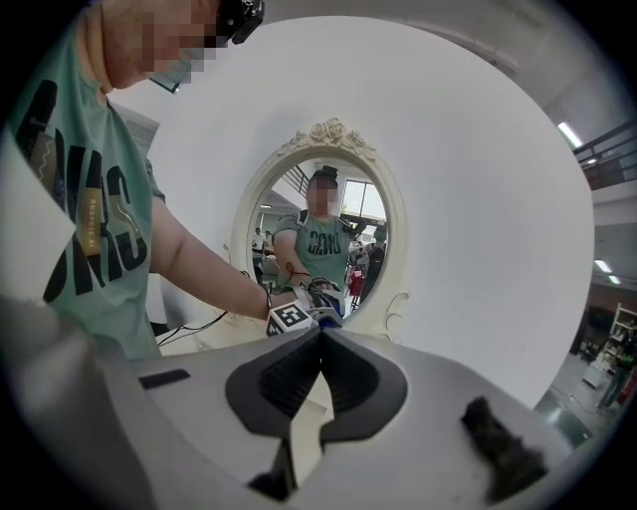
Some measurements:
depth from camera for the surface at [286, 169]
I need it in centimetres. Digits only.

44.8

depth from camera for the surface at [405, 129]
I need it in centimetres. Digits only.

31.3

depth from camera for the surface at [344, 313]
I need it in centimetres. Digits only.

40.4

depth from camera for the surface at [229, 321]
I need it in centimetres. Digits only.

51.6

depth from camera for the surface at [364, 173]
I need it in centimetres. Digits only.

38.6

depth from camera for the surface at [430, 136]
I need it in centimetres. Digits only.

29.8

